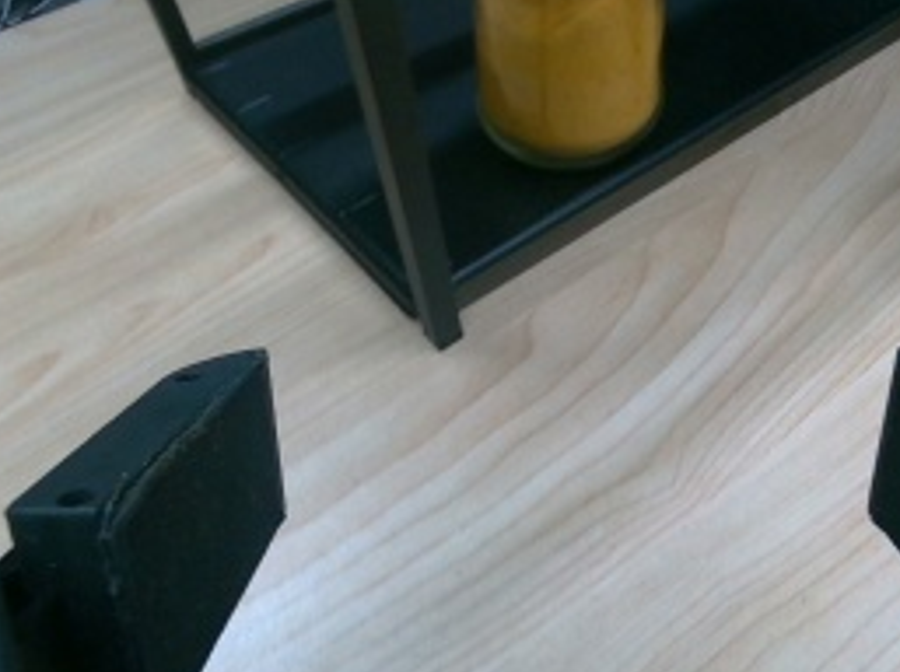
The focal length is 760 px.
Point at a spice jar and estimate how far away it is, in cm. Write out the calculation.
Location: (569, 57)
Endpoints: (478, 68), (663, 68)
Size in the image = 663 − 478 = 185 px
Physical size ≈ 6.6 cm
Distance = focal length × physical size / size in the image = 760 × 6.6 / 185 = 27.1 cm
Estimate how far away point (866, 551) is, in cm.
19.3
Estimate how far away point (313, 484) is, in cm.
21.5
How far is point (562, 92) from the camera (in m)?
0.260
